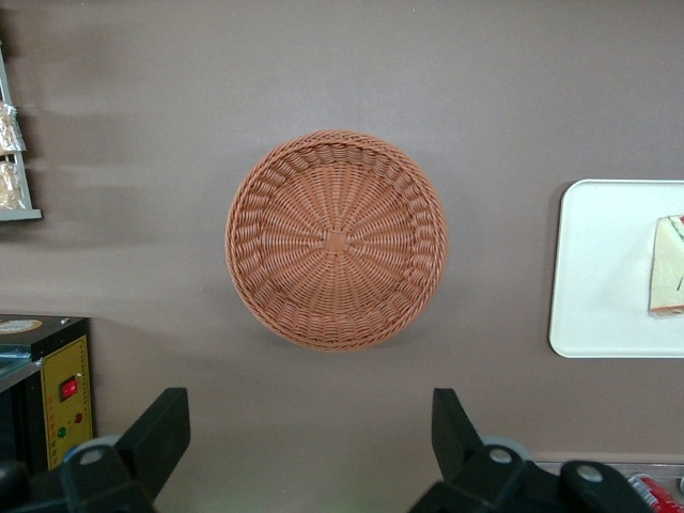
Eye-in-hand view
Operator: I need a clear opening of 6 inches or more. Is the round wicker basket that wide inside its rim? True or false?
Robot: true
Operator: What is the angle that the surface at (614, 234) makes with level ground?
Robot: 1°
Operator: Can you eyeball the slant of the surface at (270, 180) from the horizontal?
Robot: 55°
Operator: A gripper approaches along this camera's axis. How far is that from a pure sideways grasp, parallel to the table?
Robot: 82°
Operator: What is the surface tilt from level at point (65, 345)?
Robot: 90°
